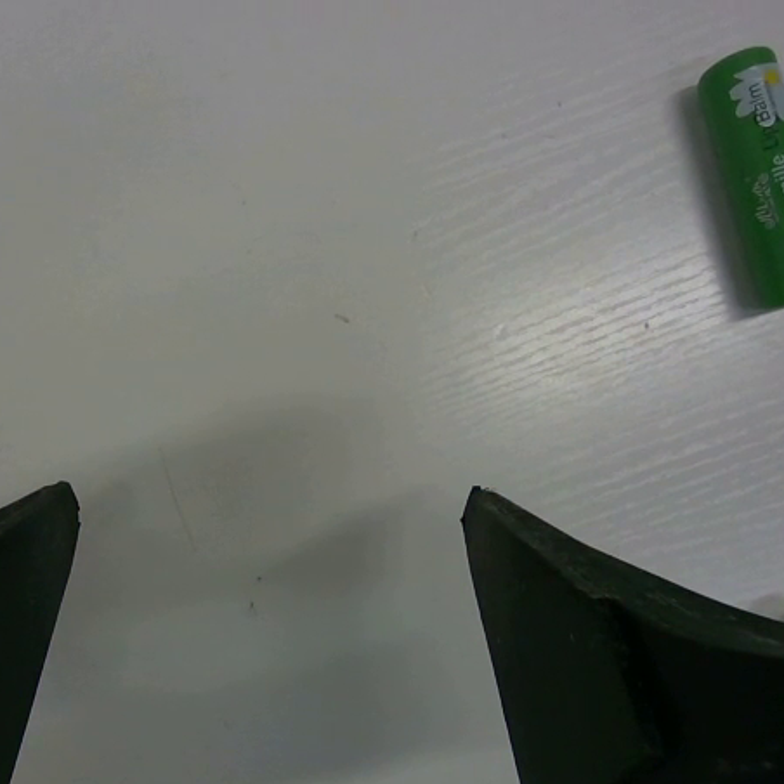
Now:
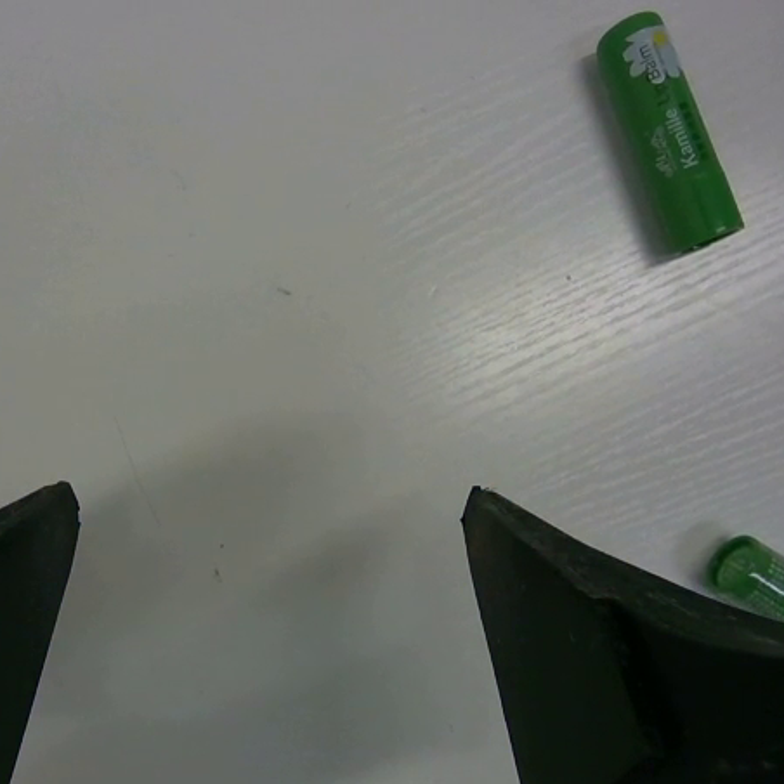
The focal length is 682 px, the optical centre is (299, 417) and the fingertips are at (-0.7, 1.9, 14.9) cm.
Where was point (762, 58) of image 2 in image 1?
out of view
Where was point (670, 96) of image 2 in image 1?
[779, 141]
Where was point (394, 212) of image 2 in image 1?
[462, 242]
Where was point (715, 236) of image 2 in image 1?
out of view
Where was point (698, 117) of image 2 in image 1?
out of view
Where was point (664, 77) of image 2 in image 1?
[774, 120]
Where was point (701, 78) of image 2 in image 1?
out of view
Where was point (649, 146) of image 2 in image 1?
[750, 193]
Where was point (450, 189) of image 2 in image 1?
[525, 222]
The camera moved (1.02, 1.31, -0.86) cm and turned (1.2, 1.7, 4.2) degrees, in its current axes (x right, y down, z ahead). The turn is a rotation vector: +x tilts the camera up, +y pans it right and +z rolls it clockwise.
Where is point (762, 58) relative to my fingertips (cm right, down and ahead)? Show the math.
Match in image 1: out of view, so can't triangulate
Estimated depth: about 20.0 cm
Right of the camera: about 13.8 cm
Down from the camera: about -10.7 cm
Offset = (right, down, depth) - fingertips = (13.8, -10.7, 20.0) - (-0.7, 1.9, 14.9) = (14.5, -12.6, 5.1) cm
Is that point where the fingertips would close? no
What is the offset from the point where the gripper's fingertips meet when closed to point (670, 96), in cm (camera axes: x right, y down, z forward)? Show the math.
Match in image 1: (779, 141)
Lens distortion: small
With the camera's turn undone = (779, 141) rotated by (-1.2, -1.7, -4.2) degrees = (725, 130)
Shift in x = 725 - 670 = 55 px
Pixels from centre = 725 - 299 = 426 px
Depth = (focal length * move right - pixels from centre * move ahead) / shift = (682 * 1.02 - 426 * (-0.86)) / 55 = (695.64 - (-366.36)) / 55 = 1062 / 55 = 19.3 cm
Right of the camera: about 10.6 cm
Down from the camera: about -9.2 cm
Offset = (right, down, depth) - fingertips = (10.6, -9.2, 19.3) - (-0.7, 1.9, 14.9) = (11.3, -11.1, 4.4) cm
Is that point where the fingertips would close? no
